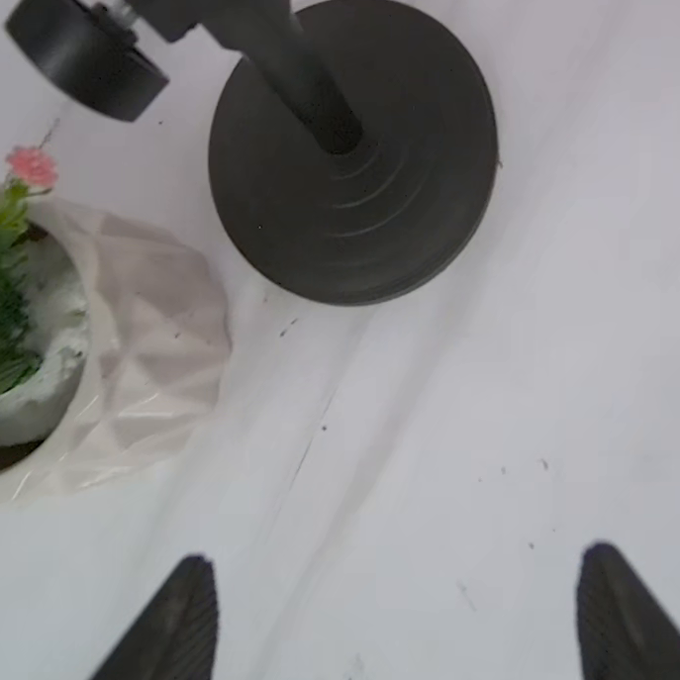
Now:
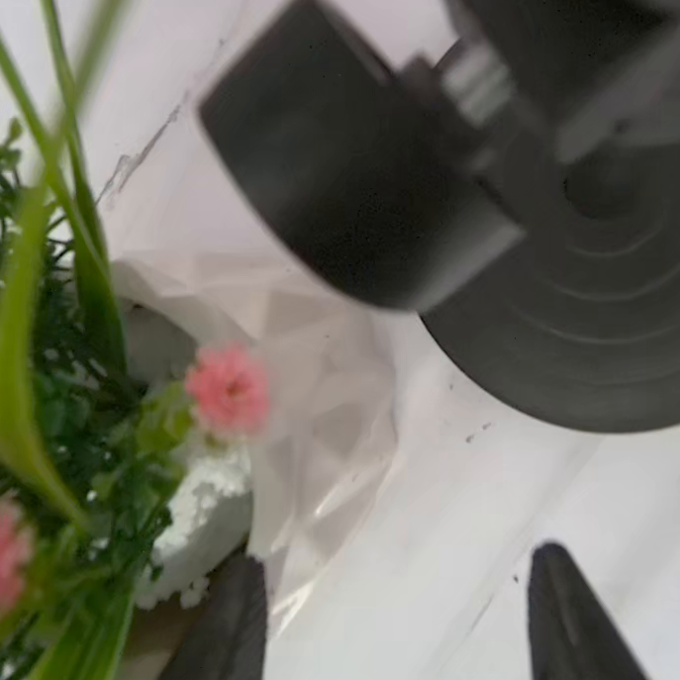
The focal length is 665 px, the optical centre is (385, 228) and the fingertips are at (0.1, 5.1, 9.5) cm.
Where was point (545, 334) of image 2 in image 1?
[320, 237]
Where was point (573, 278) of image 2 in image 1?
[333, 196]
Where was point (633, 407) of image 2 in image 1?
[383, 278]
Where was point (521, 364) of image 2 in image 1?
[307, 264]
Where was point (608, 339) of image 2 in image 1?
[359, 230]
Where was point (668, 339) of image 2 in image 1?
[397, 225]
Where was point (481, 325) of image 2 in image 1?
[278, 243]
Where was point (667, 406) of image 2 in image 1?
[405, 273]
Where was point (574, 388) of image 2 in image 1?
[343, 272]
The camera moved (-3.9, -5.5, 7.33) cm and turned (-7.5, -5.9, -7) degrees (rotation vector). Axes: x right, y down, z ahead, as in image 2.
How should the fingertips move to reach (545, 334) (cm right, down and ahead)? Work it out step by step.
Match in image 1: (320, 237)
Lens distortion: small
Without the rotation = (320, 237) rotated by (7.5, 5.9, 7) degrees = (393, 146)
Shift in y = 146 − 334 = -188 px
Pixels from centre = 146 − 228 = -82 px
Depth = (focal length × move down − pixels from centre × move ahead) / shift = (665 × (-5.5) − (-82) × 7.33) / (-188) = (-3657.5 − (-601.06)) / (-188) = -3056.44 / (-188) = 16.3 cm
Right of the camera ≈ 3.9 cm
Down from the camera ≈ 2.4 cm
Offset = (right, down, depth) − fingertips = (3.9, 2.4, 16.3) − (0.1, 5.1, 9.5) = (3.8, -2.7, 6.8) cm
Between the fingers? no
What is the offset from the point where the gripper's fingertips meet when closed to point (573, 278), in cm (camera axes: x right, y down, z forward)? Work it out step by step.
Match in image 1: (333, 196)
Lens distortion: small
Without the rotation = (333, 196) rotated by (7.5, 5.9, 7) degrees = (411, 106)
Shift in y = 106 − 278 = -172 px
Pixels from centre = 106 − 228 = -122 px
Depth = (focal length × move down − pixels from centre × move ahead) / shift = (665 × (-5.5) − (-122) × 7.33) / (-172) = (-3657.5 − (-894.26)) / (-172) = -2763.24 / (-172) = 16.1 cm
Right of the camera = (x − centre x) × depth / focal length = (573 − 385) × 16.1 / 665 = 4.6 cm
Down from the camera = (y − centre y) × depth / focal length = (278 − 228) × 16.1 / 665 = 1.2 cm
Offset = (right, down, depth) − fingertips = (4.6, 1.2, 16.1) − (0.1, 5.1, 9.5) = (4.5, -3.9, 6.6) cm
Between the fingers? no
